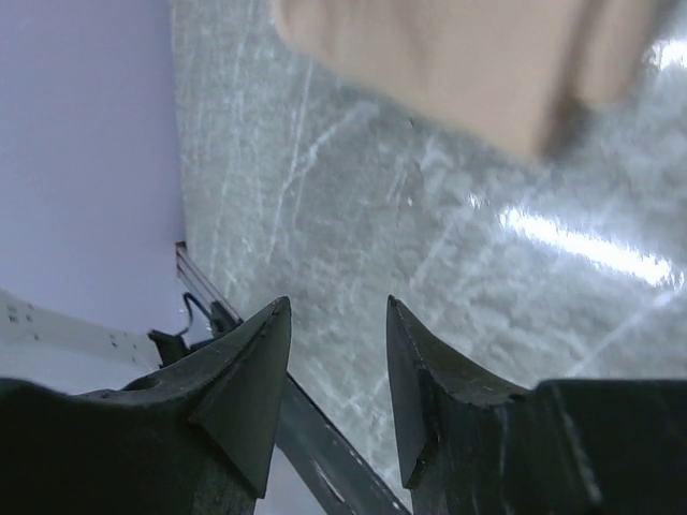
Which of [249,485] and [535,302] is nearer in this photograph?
[249,485]

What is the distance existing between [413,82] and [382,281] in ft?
0.470

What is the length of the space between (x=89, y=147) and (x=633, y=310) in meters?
0.723

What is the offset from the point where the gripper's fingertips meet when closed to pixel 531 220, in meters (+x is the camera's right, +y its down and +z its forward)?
(0.098, -0.036, 0.068)

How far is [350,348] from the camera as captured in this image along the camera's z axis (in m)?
0.378

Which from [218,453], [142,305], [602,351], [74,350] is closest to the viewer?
[218,453]

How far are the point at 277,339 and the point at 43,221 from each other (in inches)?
27.37

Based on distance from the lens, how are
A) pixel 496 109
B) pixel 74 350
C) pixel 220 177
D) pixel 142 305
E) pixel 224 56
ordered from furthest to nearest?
pixel 142 305, pixel 220 177, pixel 224 56, pixel 74 350, pixel 496 109

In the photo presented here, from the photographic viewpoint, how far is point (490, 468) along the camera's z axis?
47mm

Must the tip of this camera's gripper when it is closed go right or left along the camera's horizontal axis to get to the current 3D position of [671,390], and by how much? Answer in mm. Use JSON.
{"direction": "right", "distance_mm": 31}

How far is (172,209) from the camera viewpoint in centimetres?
75.3

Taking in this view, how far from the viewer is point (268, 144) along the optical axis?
0.428m

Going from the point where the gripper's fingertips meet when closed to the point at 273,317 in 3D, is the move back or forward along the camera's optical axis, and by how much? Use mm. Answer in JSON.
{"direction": "back", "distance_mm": 28}

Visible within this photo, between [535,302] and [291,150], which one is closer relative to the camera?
[535,302]

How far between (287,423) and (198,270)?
1.059 ft

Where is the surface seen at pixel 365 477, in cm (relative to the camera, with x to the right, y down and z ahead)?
(1.3, 21.0, 39.5)

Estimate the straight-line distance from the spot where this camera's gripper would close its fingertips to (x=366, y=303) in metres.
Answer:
0.197

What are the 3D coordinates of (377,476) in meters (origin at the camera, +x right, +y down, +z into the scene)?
(0.023, 0.202, 0.382)

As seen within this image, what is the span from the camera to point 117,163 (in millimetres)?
673

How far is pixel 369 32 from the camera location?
27.2 centimetres

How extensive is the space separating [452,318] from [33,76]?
25.60 inches

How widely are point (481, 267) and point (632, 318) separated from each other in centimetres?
8.1

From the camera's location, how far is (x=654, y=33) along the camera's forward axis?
0.531 feet

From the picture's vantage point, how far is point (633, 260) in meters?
0.182

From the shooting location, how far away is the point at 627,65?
0.170 meters

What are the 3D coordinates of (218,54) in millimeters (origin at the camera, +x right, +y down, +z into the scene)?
(-155, -233, 485)
